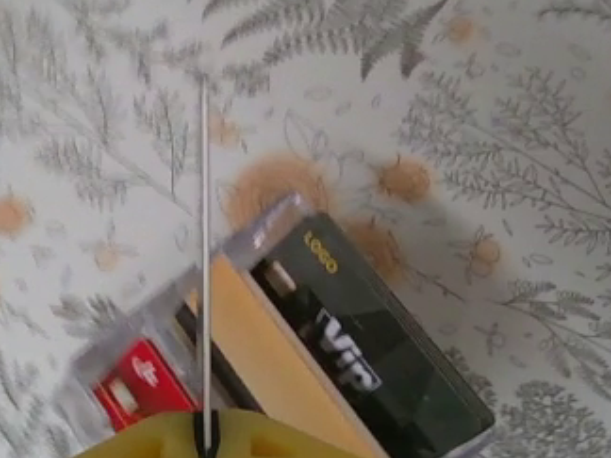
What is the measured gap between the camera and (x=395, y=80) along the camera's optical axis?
344 millimetres

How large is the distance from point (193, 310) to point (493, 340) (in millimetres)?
128

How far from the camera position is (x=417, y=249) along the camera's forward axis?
0.324 meters

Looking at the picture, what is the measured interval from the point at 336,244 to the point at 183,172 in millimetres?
103

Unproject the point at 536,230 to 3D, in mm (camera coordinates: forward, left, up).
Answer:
(330, -97, 0)

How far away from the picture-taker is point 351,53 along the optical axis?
1.135 feet

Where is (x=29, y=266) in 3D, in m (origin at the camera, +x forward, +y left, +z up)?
(0.307, 0.119, -0.017)

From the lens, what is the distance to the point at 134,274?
12.23 inches

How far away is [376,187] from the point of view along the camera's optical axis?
0.329 m

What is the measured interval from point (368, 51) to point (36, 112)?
0.157 meters

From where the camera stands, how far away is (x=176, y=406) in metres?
0.256

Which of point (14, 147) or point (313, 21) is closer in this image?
point (14, 147)

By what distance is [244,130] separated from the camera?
33.2cm

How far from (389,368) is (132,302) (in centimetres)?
11.6

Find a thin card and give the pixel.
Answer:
(204, 229)

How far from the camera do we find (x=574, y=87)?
350 millimetres

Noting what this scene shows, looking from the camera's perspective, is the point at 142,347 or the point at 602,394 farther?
the point at 602,394

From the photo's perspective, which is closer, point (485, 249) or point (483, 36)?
point (485, 249)
